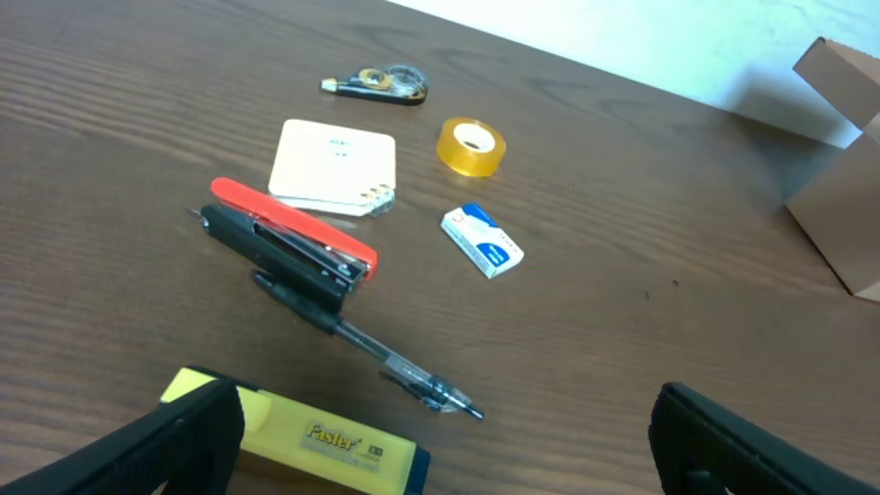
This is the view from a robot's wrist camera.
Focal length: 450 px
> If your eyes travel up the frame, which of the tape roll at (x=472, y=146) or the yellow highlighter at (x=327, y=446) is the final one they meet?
The tape roll.
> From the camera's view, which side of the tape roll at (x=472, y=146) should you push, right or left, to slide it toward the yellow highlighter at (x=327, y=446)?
Right.
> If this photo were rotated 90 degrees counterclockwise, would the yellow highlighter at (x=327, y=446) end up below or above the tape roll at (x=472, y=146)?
Below.
